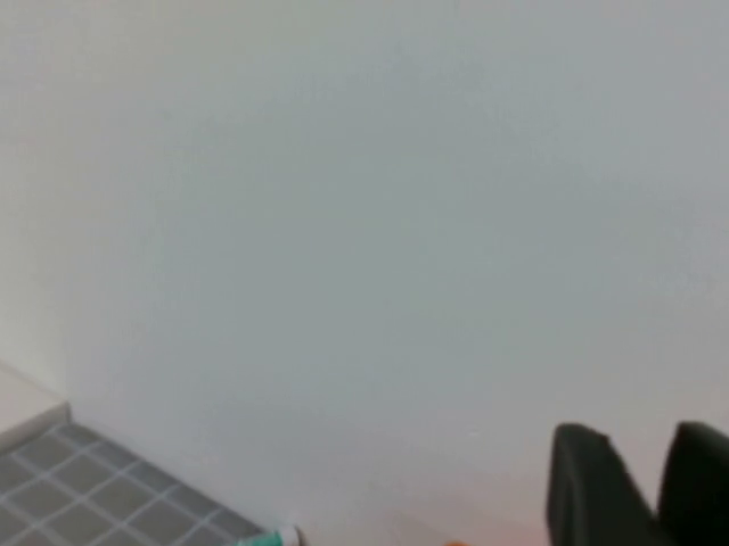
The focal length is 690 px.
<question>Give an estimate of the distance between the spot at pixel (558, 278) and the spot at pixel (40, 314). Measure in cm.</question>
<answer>Somewhere around 44.9 cm.</answer>
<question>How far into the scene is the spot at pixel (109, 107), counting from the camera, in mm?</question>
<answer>Depth: 444 mm.</answer>
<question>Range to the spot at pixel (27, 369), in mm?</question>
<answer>Maybe 630 mm.</answer>
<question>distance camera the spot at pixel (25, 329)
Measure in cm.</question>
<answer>It's about 60.5 cm away.</answer>
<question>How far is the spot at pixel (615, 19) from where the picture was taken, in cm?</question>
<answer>The camera is 26.5 cm from the spot at pixel (615, 19).</answer>
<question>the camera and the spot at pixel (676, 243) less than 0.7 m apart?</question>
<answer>Yes.</answer>
